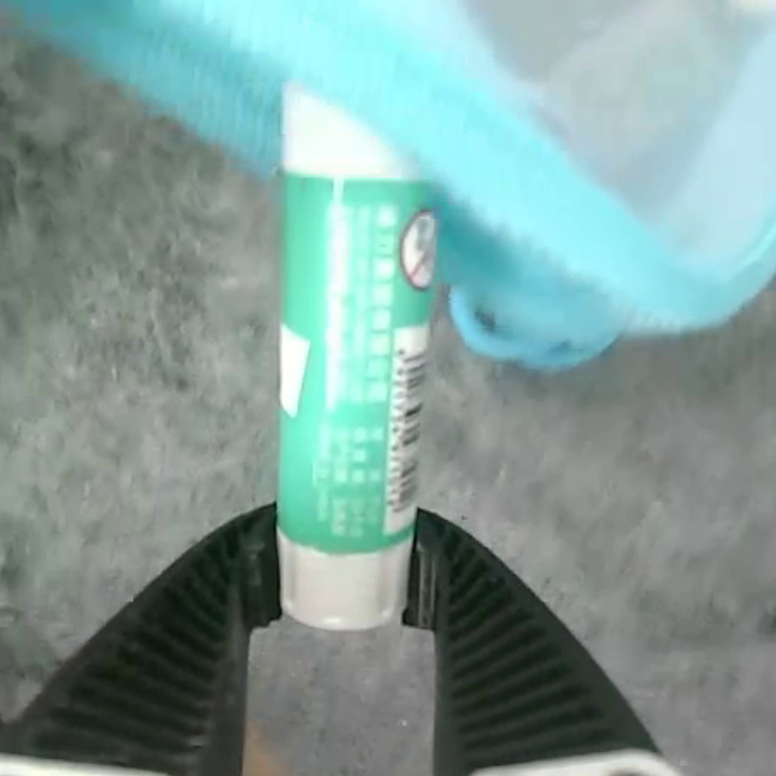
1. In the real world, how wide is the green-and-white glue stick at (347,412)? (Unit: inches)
About 0.8 in.
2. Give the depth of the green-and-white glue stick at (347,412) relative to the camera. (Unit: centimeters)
About 10.0 cm.
